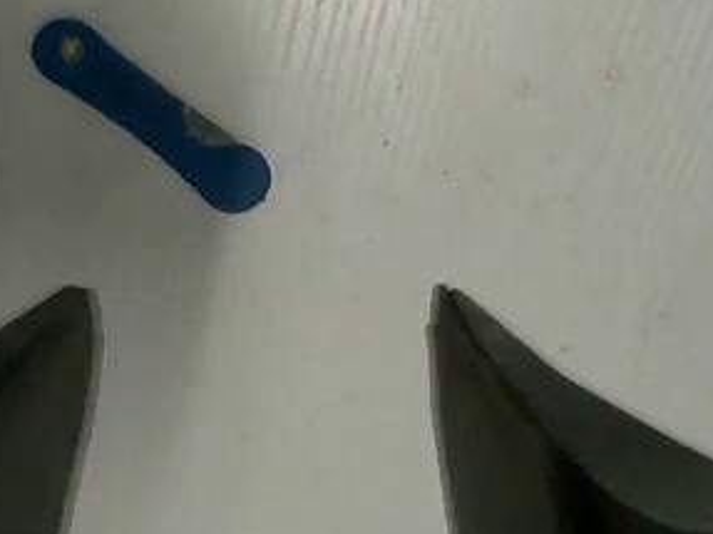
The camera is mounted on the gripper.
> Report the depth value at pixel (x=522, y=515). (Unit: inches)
~3.9 in
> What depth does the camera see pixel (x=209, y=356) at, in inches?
~9.9 in
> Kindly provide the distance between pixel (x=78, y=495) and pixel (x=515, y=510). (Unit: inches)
~7.4 in
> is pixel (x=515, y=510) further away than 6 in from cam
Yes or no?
no
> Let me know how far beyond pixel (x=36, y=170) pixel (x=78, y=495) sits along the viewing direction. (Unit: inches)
~1.7 in
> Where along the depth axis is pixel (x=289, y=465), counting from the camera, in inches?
~10.7 in
